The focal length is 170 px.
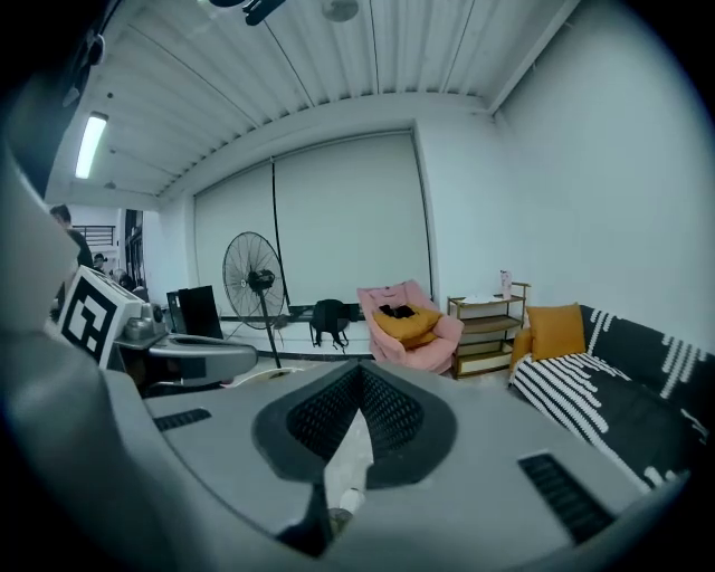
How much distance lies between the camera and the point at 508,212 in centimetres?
139.8

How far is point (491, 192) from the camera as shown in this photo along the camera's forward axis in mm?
1413

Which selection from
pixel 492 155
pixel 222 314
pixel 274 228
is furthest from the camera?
pixel 222 314

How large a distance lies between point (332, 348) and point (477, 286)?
1.730m

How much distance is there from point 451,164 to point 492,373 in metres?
2.150

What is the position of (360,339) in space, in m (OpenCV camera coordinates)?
(0.004, 0.719, 1.820)

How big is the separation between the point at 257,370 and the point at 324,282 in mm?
1417

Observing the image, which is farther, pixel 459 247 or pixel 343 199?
pixel 343 199

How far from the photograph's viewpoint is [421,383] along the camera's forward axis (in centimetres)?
8.1

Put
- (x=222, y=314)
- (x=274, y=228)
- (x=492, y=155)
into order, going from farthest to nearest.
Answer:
1. (x=222, y=314)
2. (x=274, y=228)
3. (x=492, y=155)

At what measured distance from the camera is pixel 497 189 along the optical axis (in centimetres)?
139.5

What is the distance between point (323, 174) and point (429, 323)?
2018 millimetres

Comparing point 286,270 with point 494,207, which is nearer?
point 494,207

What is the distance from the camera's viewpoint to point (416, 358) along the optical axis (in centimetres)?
106.6

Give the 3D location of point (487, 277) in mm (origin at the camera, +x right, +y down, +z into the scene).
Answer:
(1316, 28, 1499)

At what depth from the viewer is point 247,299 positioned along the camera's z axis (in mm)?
1342

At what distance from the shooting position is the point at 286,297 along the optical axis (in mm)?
2144

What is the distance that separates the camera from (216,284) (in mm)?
2342

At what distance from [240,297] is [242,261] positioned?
334 mm

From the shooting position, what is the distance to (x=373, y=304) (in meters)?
1.506

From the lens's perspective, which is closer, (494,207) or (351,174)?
(494,207)

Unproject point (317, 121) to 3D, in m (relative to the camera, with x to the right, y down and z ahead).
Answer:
(-0.505, -1.847, 1.579)

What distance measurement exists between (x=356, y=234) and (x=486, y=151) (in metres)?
1.801
